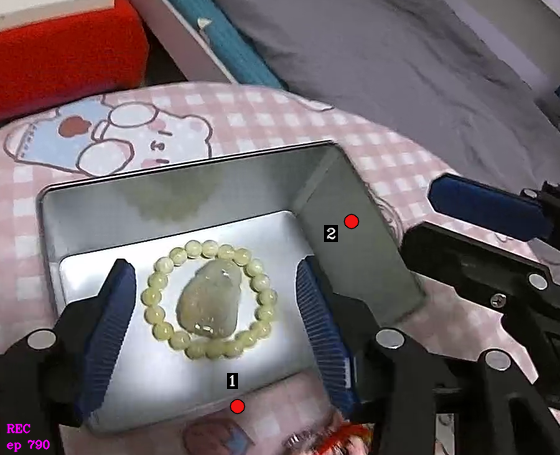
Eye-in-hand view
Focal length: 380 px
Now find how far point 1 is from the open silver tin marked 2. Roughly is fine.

11 centimeters.

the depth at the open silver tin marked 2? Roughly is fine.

19 centimeters.

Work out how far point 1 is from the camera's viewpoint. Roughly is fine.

17 centimeters.

